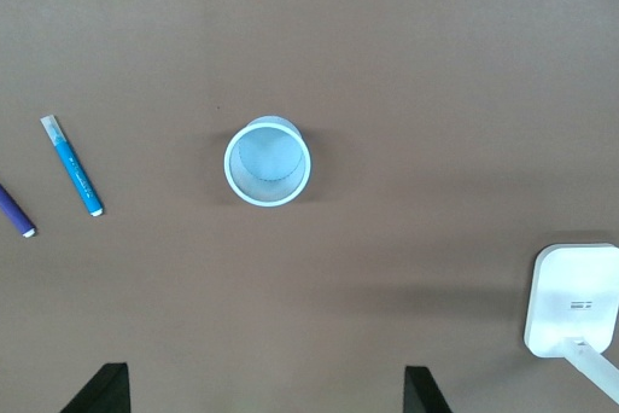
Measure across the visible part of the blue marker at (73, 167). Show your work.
True span ≈ 13.5 cm
Endpoints: (46, 116), (99, 215)
Apparent span = sqrt((99 - 46)^2 + (215 - 116)^2) = 112 px
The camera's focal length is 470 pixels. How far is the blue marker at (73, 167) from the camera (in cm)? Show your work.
Depth = focal length * true span / apparent span = 470 * 13.5 / 112 = 56.7 cm
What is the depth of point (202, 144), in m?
0.578
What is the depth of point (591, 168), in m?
0.598
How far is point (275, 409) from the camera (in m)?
0.697
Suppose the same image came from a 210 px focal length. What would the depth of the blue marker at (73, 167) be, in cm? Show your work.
Depth = focal length * true span / apparent span = 210 * 13.5 / 112 = 25.3 cm
